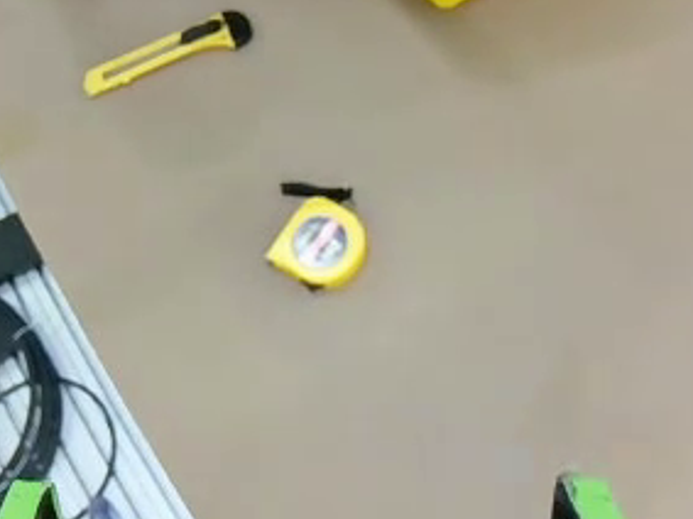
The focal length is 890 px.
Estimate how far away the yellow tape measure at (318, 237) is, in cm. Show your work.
True size: about 7.1 cm
Endpoints: (312, 287), (324, 190)
Size in the image = sqrt((324 - 312)^2 + (287 - 190)^2) = 98 px
Depth = focal length * true size / size in the image = 890 * 7.1 / 98 = 64.5 cm
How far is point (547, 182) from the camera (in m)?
0.632
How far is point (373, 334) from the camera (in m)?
0.612
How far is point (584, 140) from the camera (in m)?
0.640
